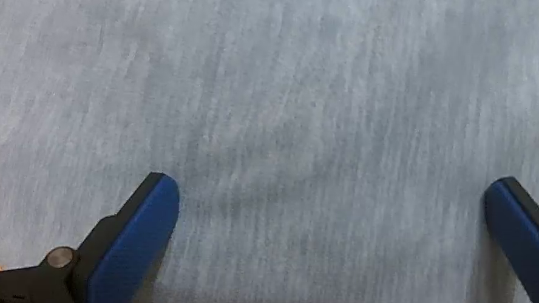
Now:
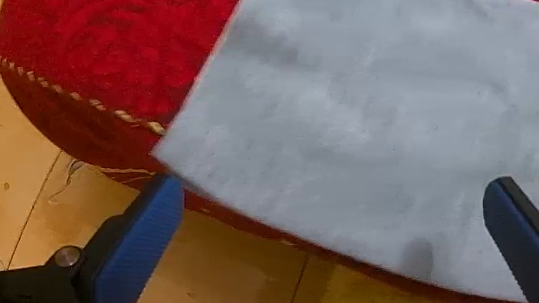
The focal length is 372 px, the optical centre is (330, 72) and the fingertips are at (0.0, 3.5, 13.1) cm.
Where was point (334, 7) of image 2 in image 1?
out of view
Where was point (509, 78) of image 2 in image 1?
[169, 16]
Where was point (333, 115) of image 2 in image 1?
out of view
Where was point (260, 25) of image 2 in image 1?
out of view
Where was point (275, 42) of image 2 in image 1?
out of view
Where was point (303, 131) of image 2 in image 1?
out of view
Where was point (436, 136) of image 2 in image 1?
[65, 125]
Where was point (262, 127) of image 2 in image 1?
out of view
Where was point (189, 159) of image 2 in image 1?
out of view
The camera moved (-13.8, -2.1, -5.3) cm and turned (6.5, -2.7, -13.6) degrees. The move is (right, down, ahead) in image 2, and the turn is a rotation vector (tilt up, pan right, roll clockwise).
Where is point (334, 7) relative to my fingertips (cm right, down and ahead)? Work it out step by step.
In image 1: out of view, so can't triangulate
Depth ≈ 18.2 cm
Right of the camera = (x − centre x) × depth ÷ focal length = (334 − 330) × 18.2 ÷ 372 = 0.2 cm
Down from the camera = (y − centre y) × depth ÷ focal length = (7 − 72) × 18.2 ÷ 372 = -3.2 cm
From the fingertips = (right, down, depth) − fingertips = (0.2, -3.2, 18.2) − (0.0, 3.5, 13.1) = (0.2, -6.7, 5.1) cm
Between the fingers? no
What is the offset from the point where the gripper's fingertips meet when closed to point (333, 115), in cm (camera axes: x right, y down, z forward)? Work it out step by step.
In image 1: out of view, so can't triangulate
Depth ≈ 15.9 cm
Right of the camera = (x − centre x) × depth ÷ focal length = (333 − 330) × 15.9 ÷ 372 = 0.1 cm
Down from the camera = (y − centre y) × depth ÷ focal length = (115 − 72) × 15.9 ÷ 372 = 1.8 cm
From the fingertips = (right, down, depth) − fingertips = (0.1, 1.8, 15.9) − (0.0, 3.5, 13.1) = (0.1, -1.7, 2.8) cm
Between the fingers? no
